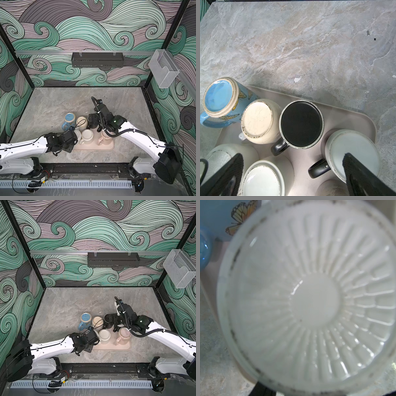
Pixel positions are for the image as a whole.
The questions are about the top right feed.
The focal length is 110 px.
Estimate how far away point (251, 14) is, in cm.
47.0
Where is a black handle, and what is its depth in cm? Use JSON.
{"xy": [319, 169], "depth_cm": 19.3}
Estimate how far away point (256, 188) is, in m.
0.190
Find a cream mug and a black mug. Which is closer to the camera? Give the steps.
Cream mug: pixel (257, 119), depth ≈ 21.8 cm
Black mug: pixel (301, 123), depth ≈ 19.3 cm
Depths: 19.3 < 21.8
Closer to the camera: black mug
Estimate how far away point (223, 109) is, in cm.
21.3
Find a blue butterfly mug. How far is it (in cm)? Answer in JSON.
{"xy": [221, 98], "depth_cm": 22.4}
